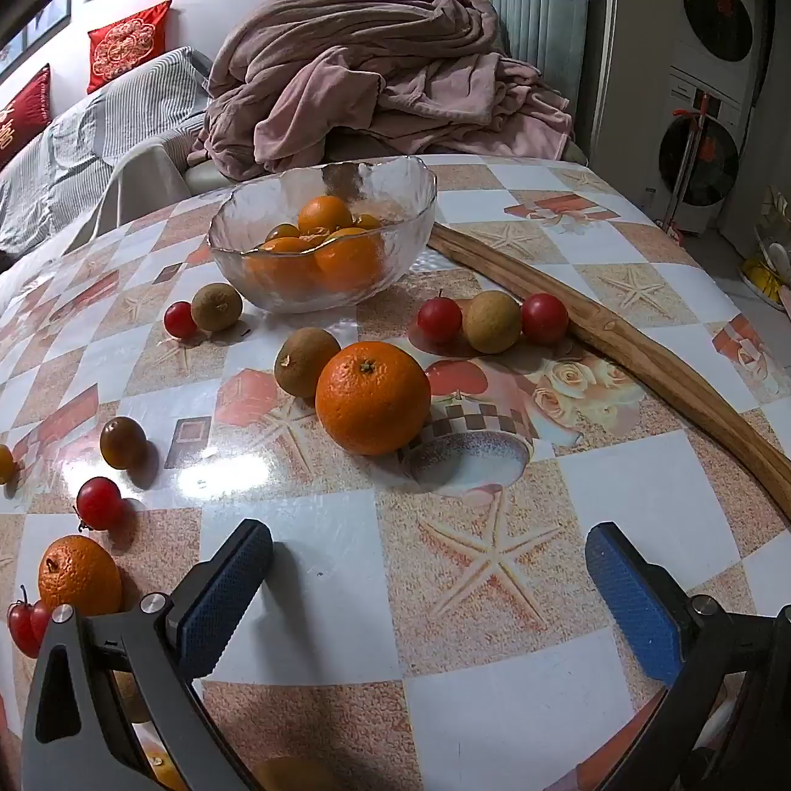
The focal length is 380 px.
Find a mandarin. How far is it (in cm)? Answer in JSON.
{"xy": [374, 391], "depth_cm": 11.3}
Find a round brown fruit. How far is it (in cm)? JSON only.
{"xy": [310, 347], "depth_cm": 13.4}
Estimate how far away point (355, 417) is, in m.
0.113
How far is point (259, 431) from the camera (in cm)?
13.9
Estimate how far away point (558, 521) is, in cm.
11.7
